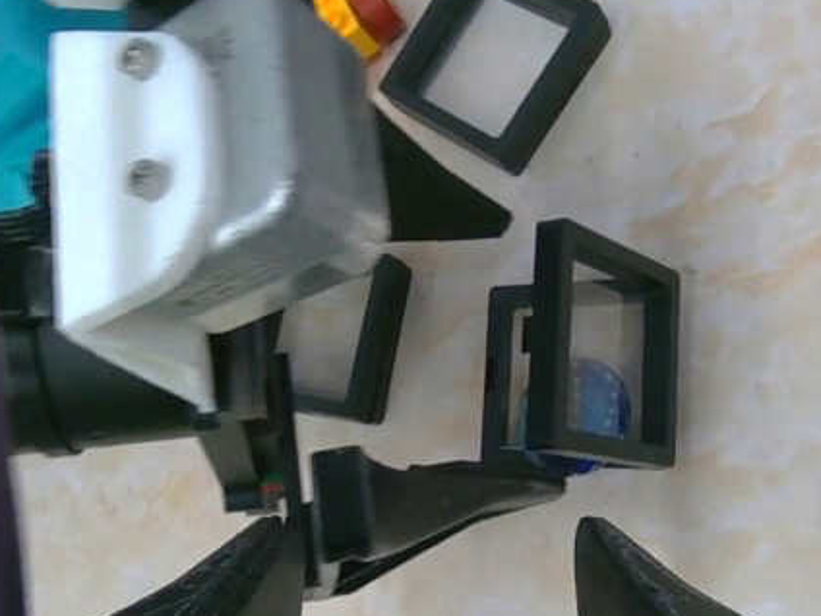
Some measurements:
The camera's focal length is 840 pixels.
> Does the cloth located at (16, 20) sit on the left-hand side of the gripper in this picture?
yep
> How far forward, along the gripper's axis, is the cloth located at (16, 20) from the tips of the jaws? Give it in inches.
12.3 inches.
